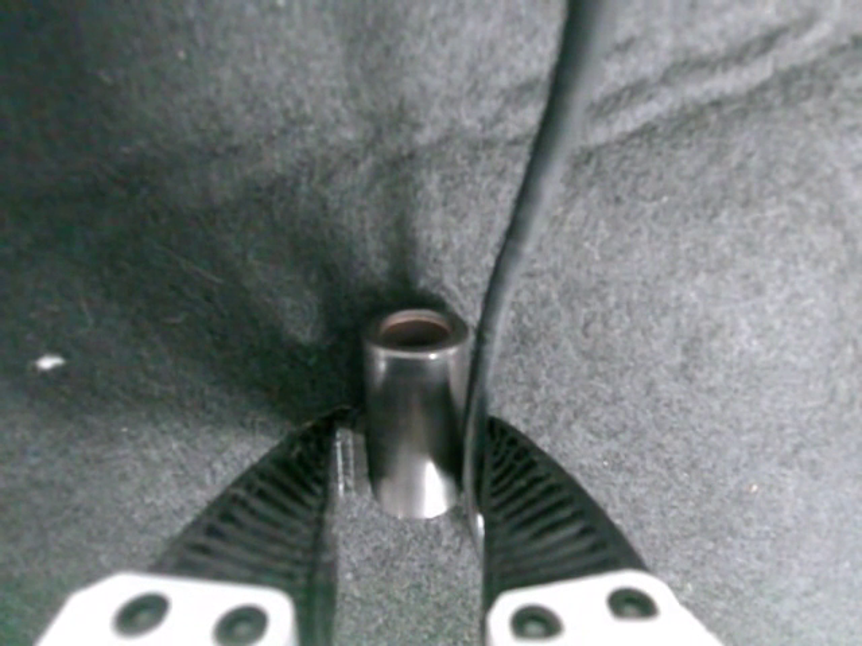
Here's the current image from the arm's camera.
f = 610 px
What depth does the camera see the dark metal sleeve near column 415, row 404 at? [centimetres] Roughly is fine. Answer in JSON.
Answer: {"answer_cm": 12}
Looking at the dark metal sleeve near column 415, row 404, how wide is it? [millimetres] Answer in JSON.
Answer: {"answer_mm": 19}
